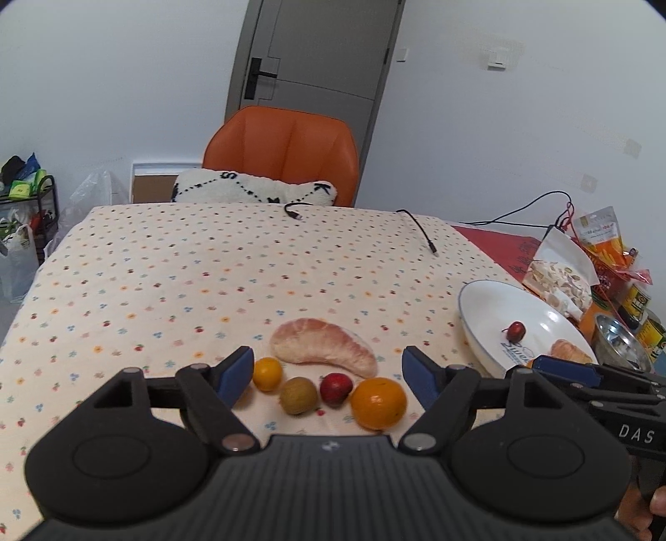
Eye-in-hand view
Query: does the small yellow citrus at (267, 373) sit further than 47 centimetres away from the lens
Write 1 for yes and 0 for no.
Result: 0
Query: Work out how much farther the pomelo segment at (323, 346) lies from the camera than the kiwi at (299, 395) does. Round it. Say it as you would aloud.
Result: Five centimetres
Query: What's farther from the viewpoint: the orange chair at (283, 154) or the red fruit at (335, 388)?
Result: The orange chair
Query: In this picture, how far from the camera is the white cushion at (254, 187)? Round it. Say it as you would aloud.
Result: Eighty-two centimetres
